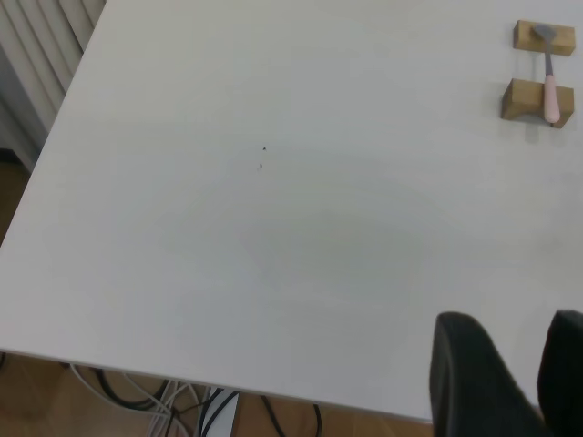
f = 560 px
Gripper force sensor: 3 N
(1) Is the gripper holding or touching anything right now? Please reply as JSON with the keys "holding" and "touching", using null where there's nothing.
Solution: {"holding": null, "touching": null}
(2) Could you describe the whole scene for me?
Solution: A mostly empty white table is seen from above, with two wooden blocks near the top right corner and a small utensil with a pink handle lying across them. The dark tips of the gripper show at the bottom right. Several cables lie on the brown floor beyond the table's near edge.
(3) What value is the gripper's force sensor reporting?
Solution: 3 N
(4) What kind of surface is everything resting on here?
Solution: A plain white tabletop
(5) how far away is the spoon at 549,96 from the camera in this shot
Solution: 0.540 m
